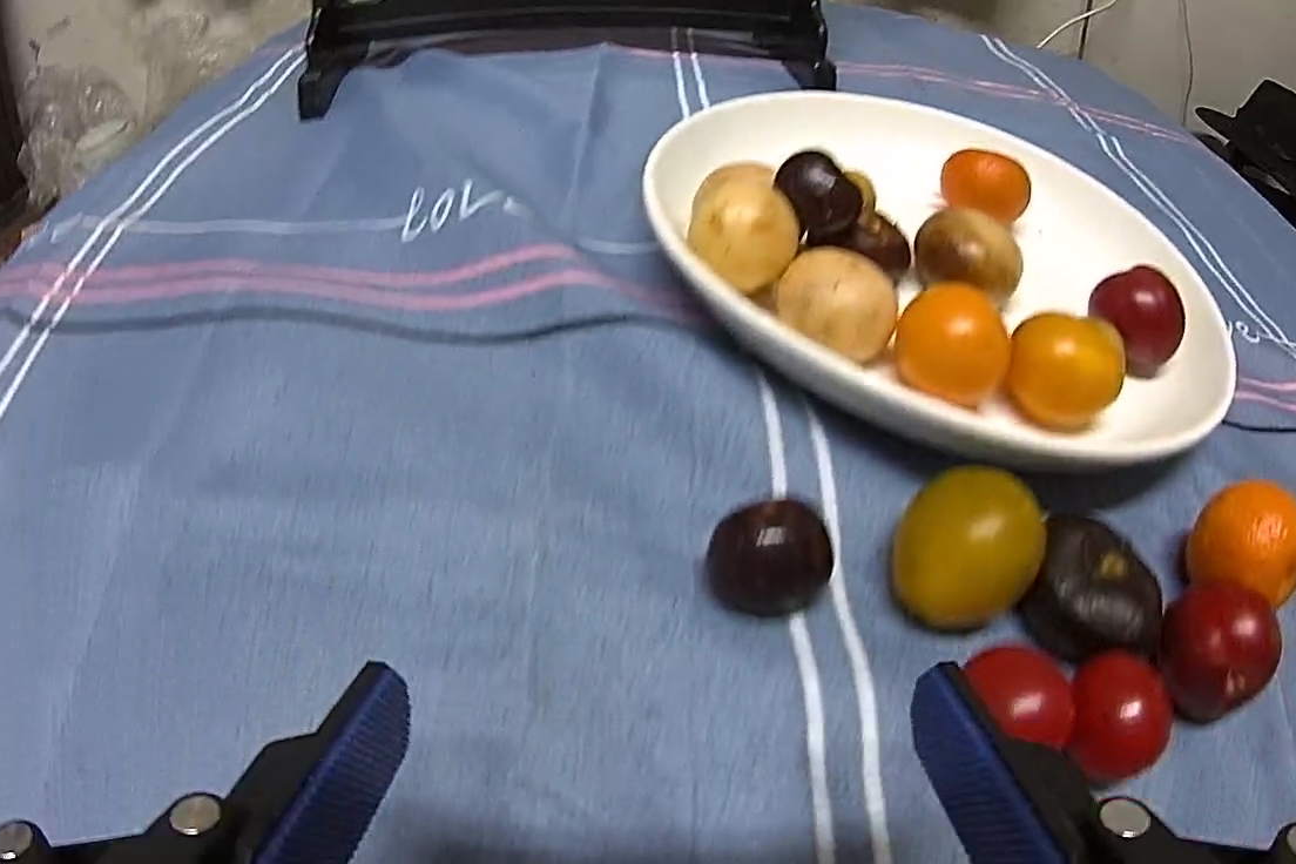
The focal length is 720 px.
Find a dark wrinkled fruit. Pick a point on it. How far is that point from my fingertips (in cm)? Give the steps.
Where the fingertips would meet: pixel (655, 661), depth ≈ 13.1 cm
Dark wrinkled fruit: pixel (771, 551), depth ≈ 16.6 cm
Ahead = object depth - fingertip depth = 16.6 - 13.1 = 3.5 cm
Right of the fingertips ≈ 2.7 cm
Down from the fingertips ≈ -1.7 cm
Straight-line distance = √(ahead² + right² + down²) = √(3.5² + 2.7² + (-1.7)²) = 4.7 cm
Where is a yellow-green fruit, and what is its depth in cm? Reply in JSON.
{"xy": [966, 546], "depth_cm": 16.0}
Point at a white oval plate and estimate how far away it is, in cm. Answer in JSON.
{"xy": [1078, 234], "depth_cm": 30.7}
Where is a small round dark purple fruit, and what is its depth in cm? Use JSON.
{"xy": [823, 196], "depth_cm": 22.9}
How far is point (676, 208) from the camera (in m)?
0.26
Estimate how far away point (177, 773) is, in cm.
13.3
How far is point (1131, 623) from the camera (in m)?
0.15
